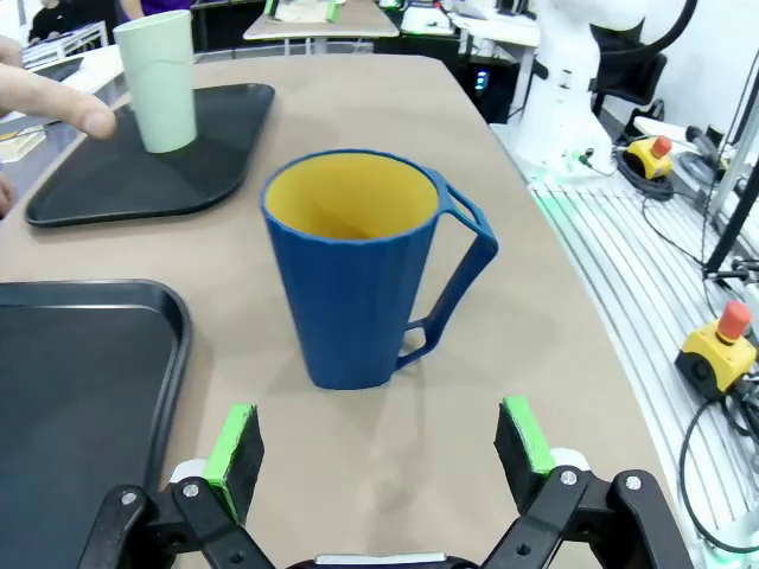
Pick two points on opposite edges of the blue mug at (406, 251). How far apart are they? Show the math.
Real span ≈ 9.8 cm
Edges: (285, 286), (490, 228)
Span in pixels = √((490 - 285)² + (286 - 228)²) = 213 px
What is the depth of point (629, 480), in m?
0.084
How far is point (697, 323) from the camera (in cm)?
48.7
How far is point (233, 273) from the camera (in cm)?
30.7
